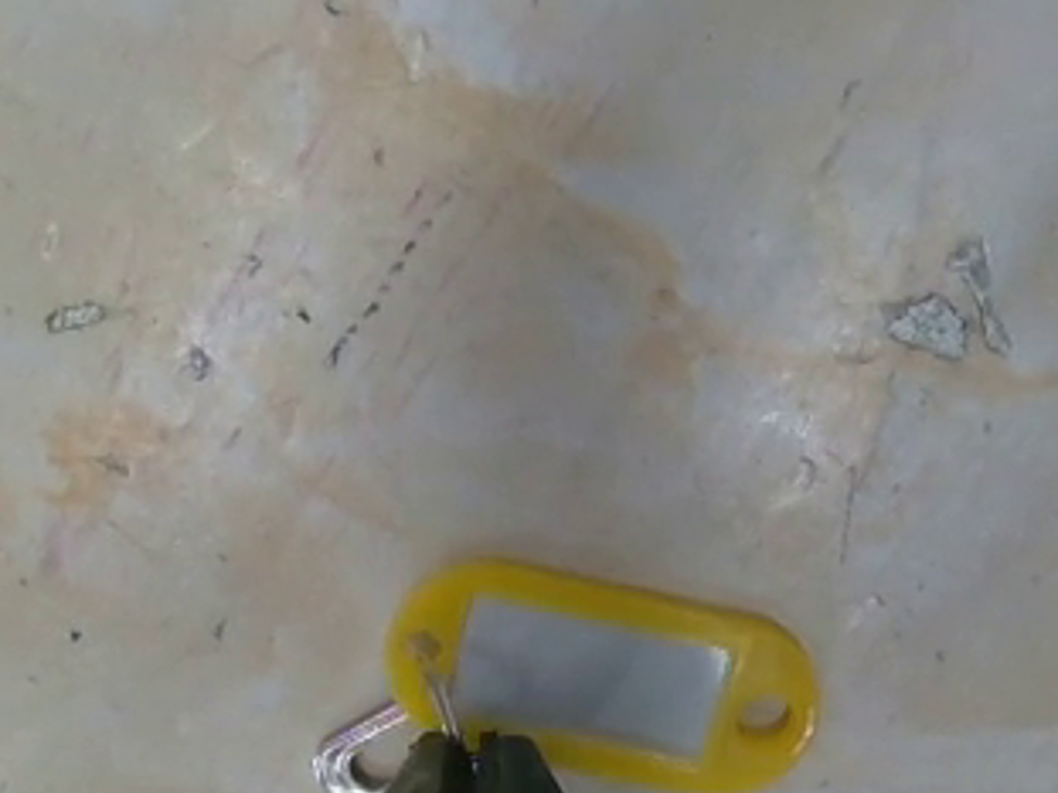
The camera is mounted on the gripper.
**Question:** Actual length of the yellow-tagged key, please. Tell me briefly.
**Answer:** Estimated 49 mm.

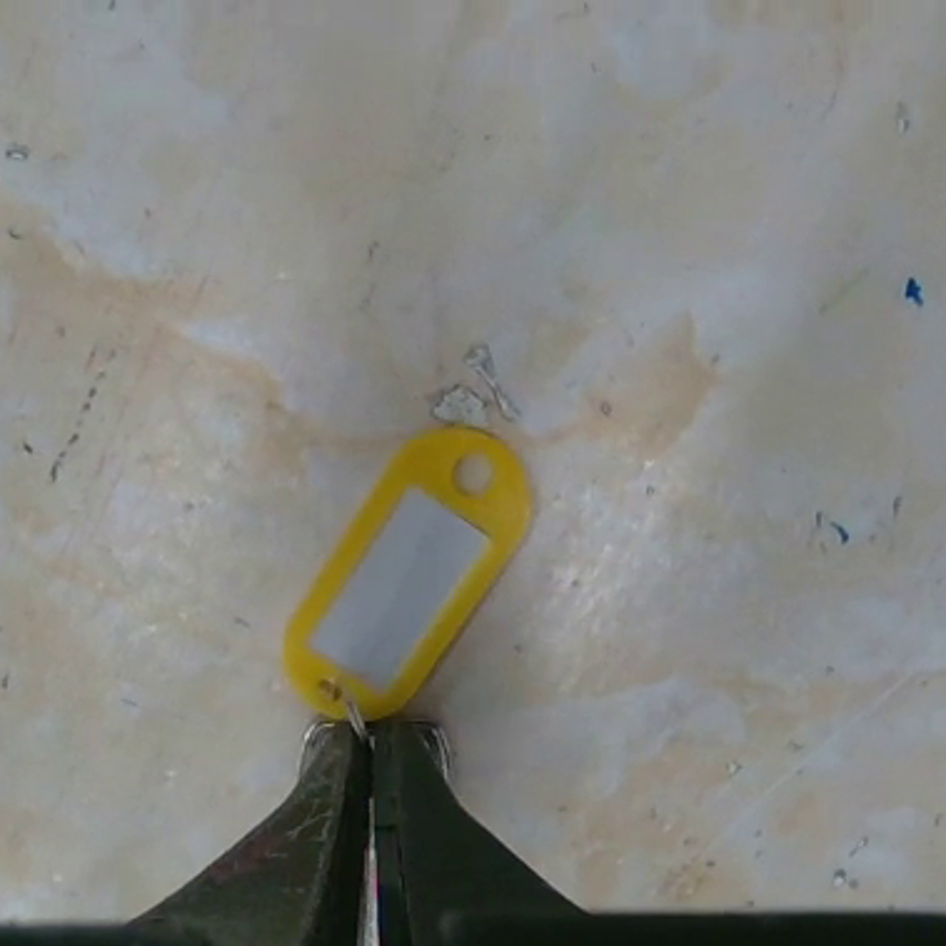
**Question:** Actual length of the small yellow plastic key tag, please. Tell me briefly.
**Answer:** Estimated 50 mm.

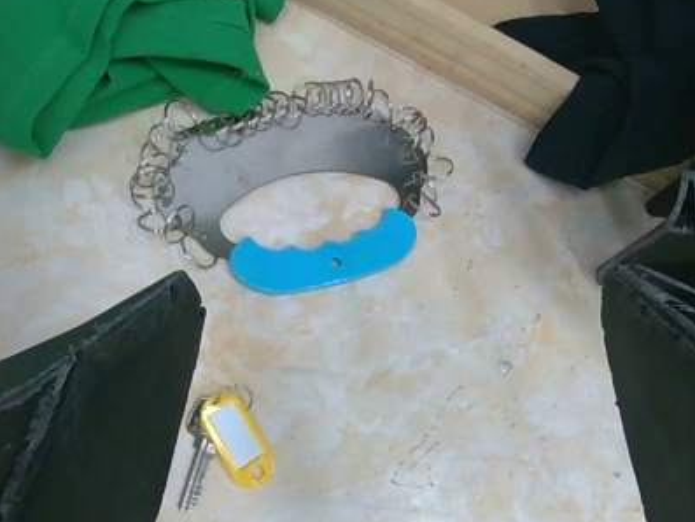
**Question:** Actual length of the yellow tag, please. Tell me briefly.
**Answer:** Estimated 48 mm.

